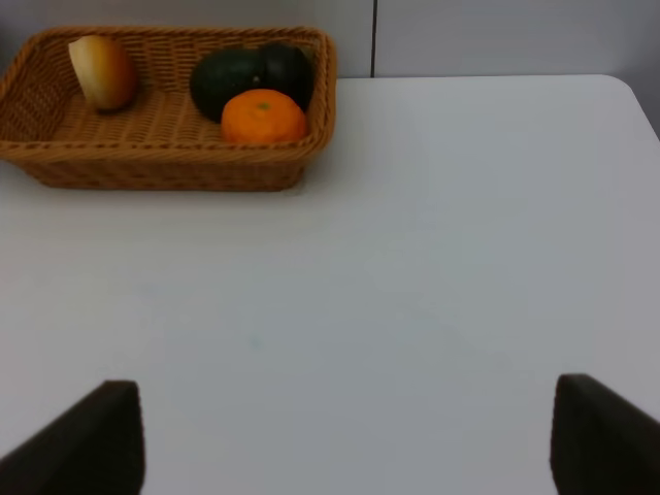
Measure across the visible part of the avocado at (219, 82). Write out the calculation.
Physical size ≈ 7.7 cm
Endpoints: (194, 103), (257, 51)
Size in pixels = √((257 - 194)² + (103 - 51)²) = 82 px
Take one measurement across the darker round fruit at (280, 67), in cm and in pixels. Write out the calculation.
Physical size ≈ 5.4 cm
Endpoints: (261, 56), (313, 86)
Size in pixels = √((313 - 261)² + (86 - 56)²) = 60 px
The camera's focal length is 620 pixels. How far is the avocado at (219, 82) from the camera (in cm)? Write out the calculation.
Distance from the camera = focal length · physical size / size in pixels = 620 · 7.7 / 82 = 58.2 cm
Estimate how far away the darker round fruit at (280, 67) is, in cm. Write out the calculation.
Distance from the camera = focal length · physical size / size in pixels = 620 · 5.4 / 60 = 55.8 cm
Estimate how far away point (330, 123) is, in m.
0.510
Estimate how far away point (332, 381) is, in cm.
42.3
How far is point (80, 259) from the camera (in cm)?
50.9
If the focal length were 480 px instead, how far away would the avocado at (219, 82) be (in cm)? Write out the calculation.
Distance from the camera = focal length · physical size / size in pixels = 480 · 7.7 / 82 = 45.1 cm
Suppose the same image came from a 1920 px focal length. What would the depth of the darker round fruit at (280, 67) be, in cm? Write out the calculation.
Distance from the camera = focal length · physical size / size in pixels = 1920 · 5.4 / 60 = 172.8 cm
